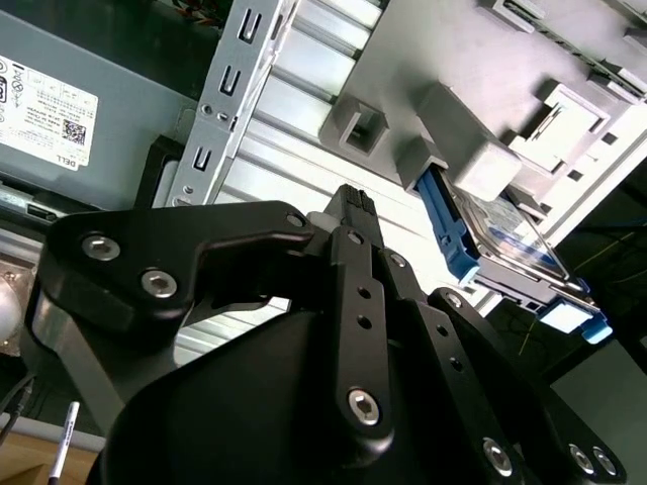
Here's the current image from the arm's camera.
| camera-nearest of the disk located at (511, 247) and the grey fixture plate located at (455, 60) | The disk. |
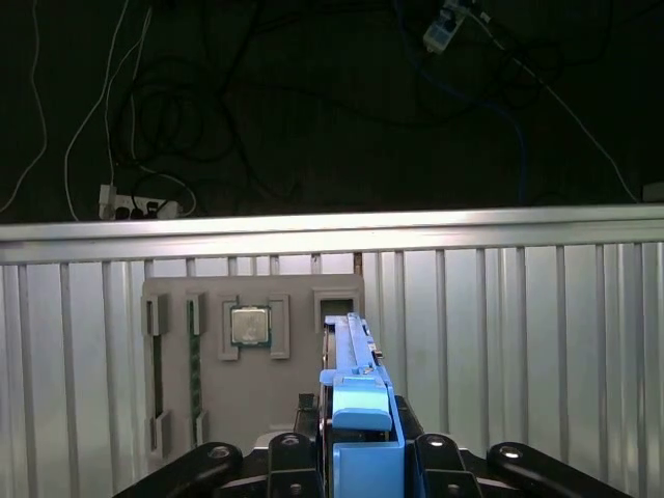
| camera-nearest of point (244, 113) and the grey fixture plate located at (302, 385) | The grey fixture plate located at (302, 385). |
